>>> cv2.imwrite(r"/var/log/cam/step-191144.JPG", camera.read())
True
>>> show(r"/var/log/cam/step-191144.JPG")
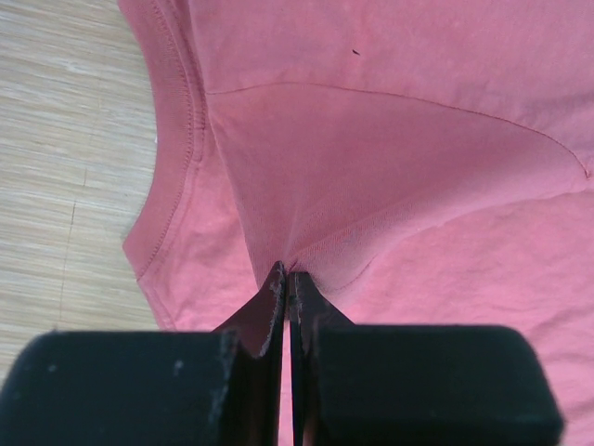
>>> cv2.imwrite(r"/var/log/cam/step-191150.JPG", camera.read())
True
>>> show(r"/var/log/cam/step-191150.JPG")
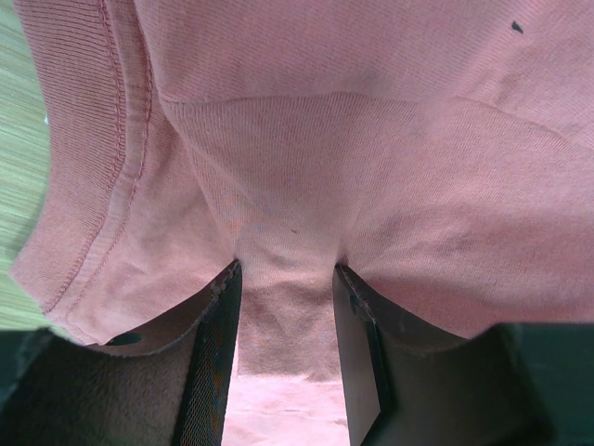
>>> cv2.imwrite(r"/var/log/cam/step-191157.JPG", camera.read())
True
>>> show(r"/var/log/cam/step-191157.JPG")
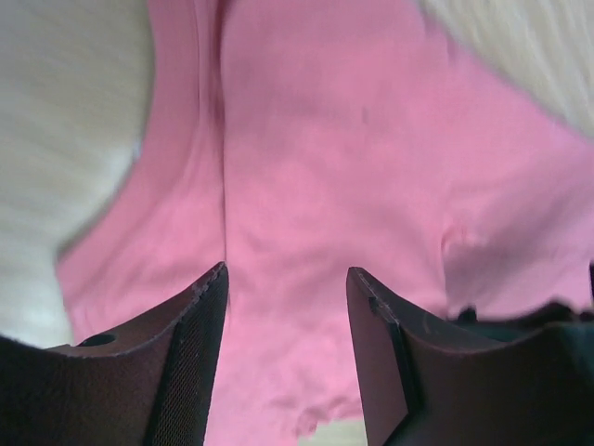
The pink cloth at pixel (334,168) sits 23 cm from the camera.
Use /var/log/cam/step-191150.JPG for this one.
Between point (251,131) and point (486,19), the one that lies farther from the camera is point (251,131).
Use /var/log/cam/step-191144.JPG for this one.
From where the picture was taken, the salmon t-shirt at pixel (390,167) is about 24 cm away.
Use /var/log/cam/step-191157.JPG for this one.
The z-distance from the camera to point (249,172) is 21 cm.
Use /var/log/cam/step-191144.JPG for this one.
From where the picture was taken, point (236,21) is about 20 cm away.
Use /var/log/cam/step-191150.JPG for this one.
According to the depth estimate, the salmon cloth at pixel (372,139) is 11 cm from the camera.
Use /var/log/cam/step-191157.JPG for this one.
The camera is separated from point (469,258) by 35 cm.
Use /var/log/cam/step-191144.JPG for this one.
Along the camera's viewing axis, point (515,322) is 29 cm out.
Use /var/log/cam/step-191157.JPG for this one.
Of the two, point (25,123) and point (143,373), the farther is point (25,123).
